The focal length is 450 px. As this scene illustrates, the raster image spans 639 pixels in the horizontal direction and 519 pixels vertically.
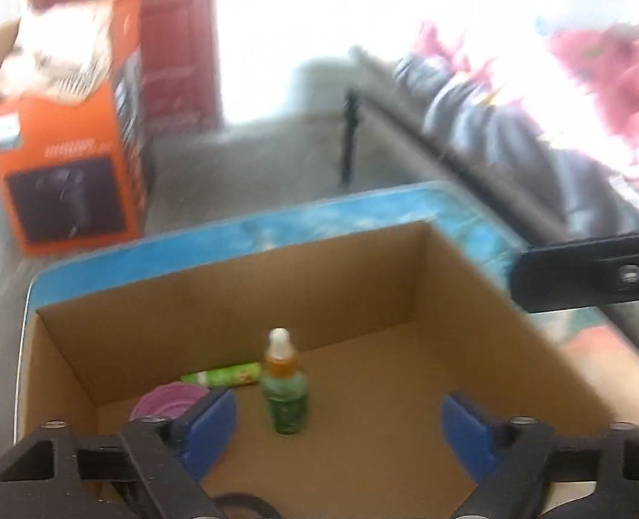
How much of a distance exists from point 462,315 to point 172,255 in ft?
1.030

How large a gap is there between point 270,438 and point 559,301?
0.795ft

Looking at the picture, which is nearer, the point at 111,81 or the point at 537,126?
the point at 537,126

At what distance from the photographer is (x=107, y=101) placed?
100.1 centimetres

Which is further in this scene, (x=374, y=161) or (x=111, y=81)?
(x=374, y=161)

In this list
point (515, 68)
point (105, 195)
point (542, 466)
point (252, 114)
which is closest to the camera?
point (542, 466)

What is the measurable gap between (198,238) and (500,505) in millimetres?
482

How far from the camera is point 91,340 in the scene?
284 millimetres

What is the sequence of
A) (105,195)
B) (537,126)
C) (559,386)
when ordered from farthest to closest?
(105,195) → (537,126) → (559,386)

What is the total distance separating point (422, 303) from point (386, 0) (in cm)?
185.3

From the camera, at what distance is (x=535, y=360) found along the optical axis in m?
0.257

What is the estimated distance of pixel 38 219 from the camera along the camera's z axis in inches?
45.26

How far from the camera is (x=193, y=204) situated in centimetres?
144.9

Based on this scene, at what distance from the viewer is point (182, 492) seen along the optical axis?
0.067m

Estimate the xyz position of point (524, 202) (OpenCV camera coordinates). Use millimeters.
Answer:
(302, -89, 620)

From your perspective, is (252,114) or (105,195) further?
(252,114)

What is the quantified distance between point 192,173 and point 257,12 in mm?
735

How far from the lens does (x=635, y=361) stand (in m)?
0.357

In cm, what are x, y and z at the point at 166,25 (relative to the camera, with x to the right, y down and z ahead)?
(-62.4, -95.9, 159.2)

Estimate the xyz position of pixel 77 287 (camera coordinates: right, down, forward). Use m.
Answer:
(-0.259, 0.026, 0.435)

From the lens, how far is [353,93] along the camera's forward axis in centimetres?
132.6

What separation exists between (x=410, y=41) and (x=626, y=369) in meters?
0.952

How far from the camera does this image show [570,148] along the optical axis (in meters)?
0.616
